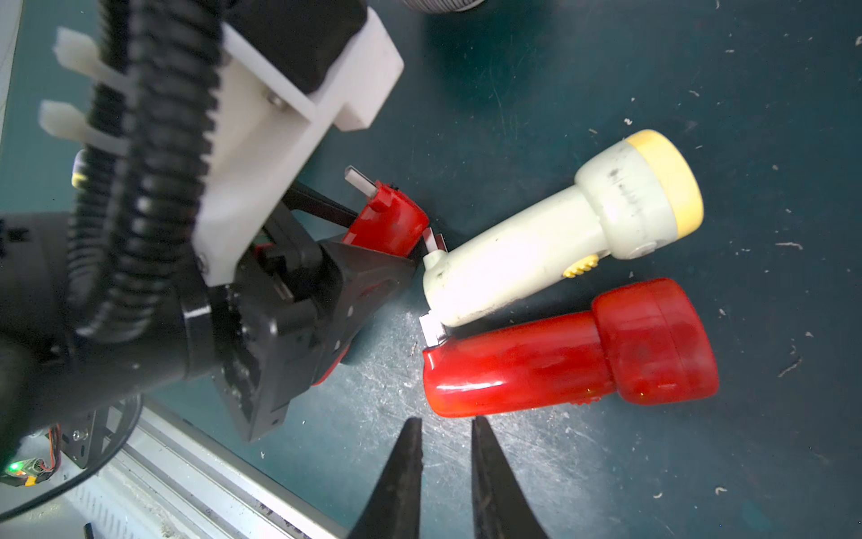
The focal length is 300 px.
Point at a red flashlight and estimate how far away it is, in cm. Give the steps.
Location: (633, 349)
Edges: (423, 376), (705, 335)
Size in the image = sqrt((705 - 423)**2 + (376 - 335)**2) = 285 px
Actual size ~ 11.7 cm
Depth = focal length * actual size / size in the image = 300 * 11.7 / 285 = 12.3 cm
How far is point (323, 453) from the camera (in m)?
0.21
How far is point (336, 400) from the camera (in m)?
0.21
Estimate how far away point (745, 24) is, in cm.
14.4
